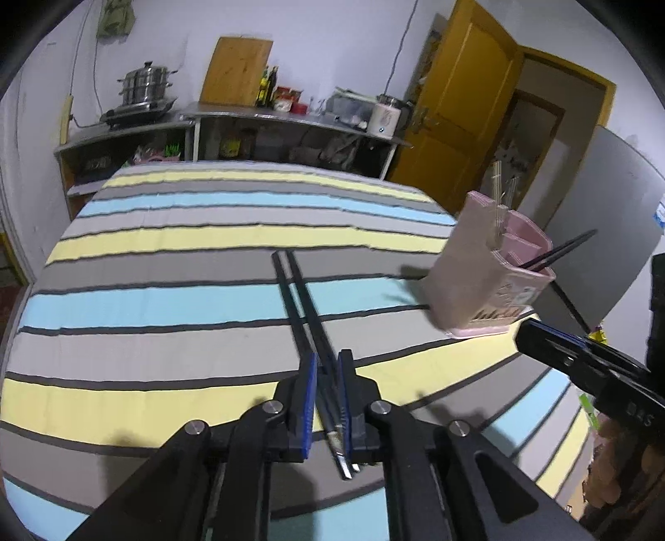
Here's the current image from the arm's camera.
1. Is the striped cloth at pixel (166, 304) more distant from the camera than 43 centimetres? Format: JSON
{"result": false}
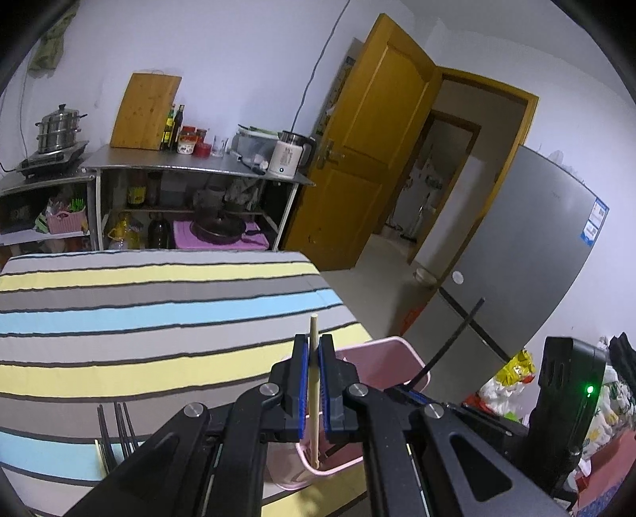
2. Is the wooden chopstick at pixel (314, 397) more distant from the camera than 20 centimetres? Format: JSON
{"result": false}
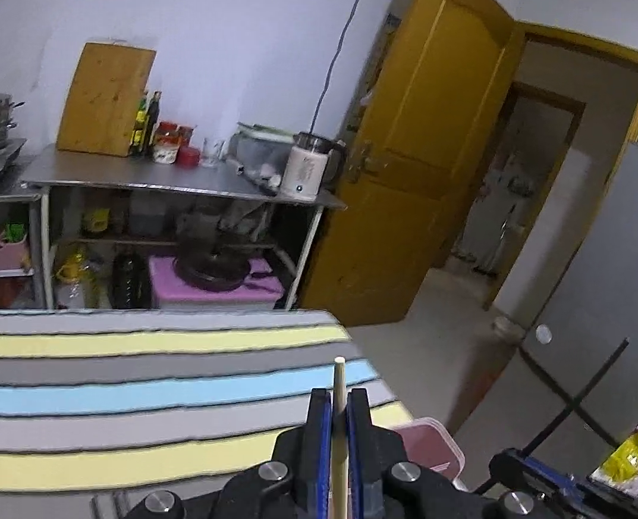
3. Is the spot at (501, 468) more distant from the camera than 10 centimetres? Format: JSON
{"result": true}
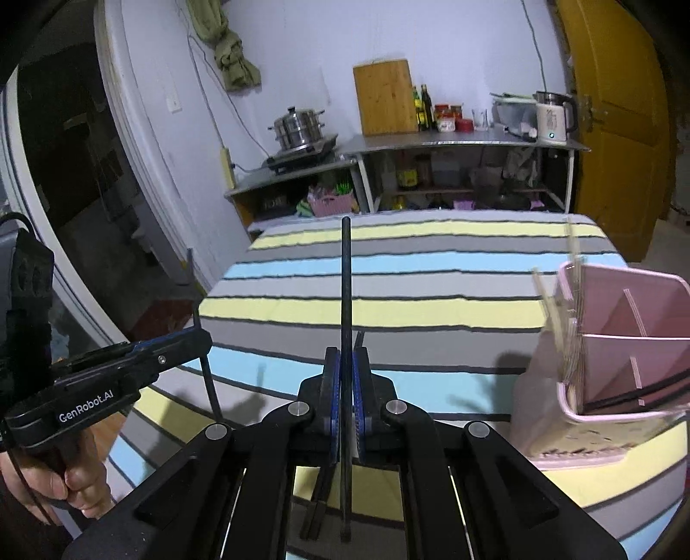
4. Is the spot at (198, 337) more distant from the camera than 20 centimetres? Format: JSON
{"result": false}
